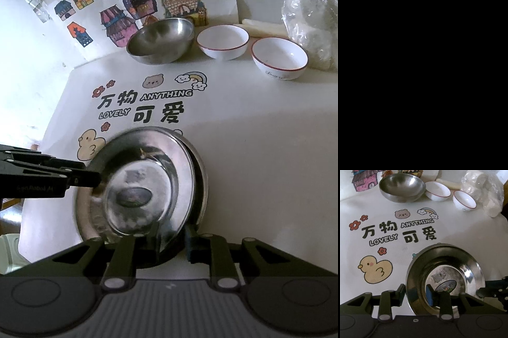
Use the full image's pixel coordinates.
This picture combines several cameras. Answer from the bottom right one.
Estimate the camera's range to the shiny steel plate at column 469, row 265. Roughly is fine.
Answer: Around 20 centimeters.
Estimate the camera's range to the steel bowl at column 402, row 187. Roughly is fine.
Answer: Around 26 centimeters.
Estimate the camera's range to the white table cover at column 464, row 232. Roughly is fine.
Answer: Around 29 centimeters.
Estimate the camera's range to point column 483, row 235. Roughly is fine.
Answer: Around 31 centimeters.
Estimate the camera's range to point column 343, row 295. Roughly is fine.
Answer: Around 16 centimeters.
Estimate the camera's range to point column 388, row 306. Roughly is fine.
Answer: Around 7 centimeters.
